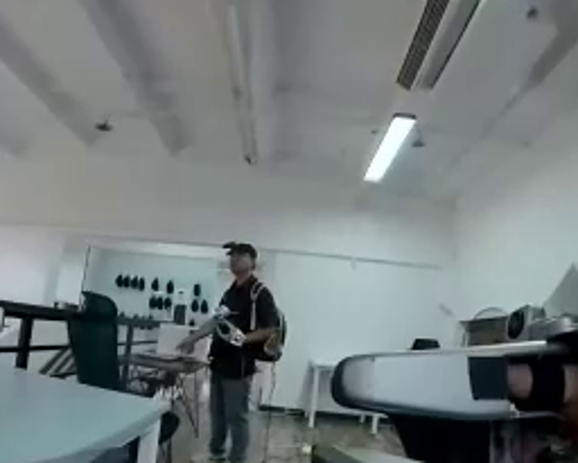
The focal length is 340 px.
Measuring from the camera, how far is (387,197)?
5244 millimetres

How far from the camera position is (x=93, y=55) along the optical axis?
3.211 m

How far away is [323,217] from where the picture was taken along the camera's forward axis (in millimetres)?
5107

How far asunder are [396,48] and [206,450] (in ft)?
12.935

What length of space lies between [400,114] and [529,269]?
6.932 feet

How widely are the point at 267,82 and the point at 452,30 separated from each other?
197.9 cm

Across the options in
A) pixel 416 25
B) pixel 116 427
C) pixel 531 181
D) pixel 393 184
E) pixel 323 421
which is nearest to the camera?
pixel 116 427

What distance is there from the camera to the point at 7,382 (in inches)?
32.56

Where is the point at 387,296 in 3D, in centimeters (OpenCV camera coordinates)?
(143.0, 91.6, 486.7)

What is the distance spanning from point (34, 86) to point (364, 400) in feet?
15.871

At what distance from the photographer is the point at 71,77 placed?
3.509m

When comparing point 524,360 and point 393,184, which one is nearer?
point 524,360

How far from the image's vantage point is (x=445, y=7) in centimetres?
195.4

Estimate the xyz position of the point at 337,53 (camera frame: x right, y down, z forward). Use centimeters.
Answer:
(49.3, -171.0, 320.4)

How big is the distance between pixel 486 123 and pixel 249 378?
355.0cm

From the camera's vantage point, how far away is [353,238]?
5.052 metres

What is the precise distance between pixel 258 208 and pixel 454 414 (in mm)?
5006

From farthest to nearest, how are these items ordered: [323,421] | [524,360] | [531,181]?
[323,421], [531,181], [524,360]

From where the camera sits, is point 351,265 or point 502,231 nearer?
point 502,231

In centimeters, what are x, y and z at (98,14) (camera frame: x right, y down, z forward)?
(-165.3, -208.0, 265.2)

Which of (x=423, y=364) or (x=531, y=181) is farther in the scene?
(x=531, y=181)

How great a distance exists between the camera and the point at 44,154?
506.2 cm

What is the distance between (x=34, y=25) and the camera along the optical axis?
270.2 centimetres
